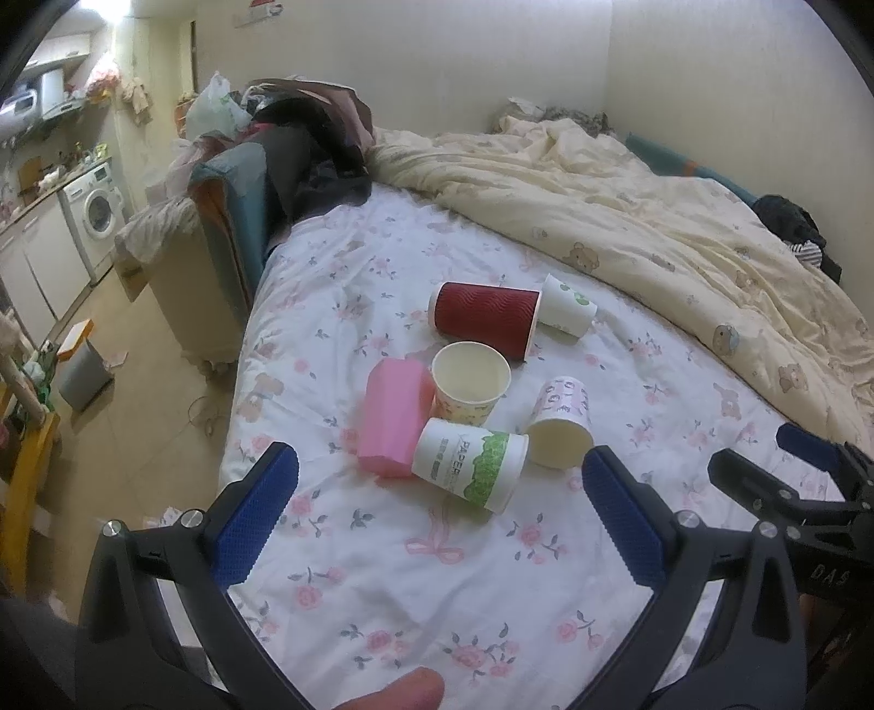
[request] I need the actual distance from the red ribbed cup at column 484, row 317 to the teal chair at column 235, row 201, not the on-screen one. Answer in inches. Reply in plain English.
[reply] The distance separating the red ribbed cup at column 484, row 317 and the teal chair at column 235, row 201 is roughly 15.4 inches.
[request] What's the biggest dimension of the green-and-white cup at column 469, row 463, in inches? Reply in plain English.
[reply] The object referred to as the green-and-white cup at column 469, row 463 is roughly 3.2 inches long.
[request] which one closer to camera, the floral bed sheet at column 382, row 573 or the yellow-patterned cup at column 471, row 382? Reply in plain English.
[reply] Of the yellow-patterned cup at column 471, row 382 and the floral bed sheet at column 382, row 573, the one nearer the lens is the floral bed sheet.
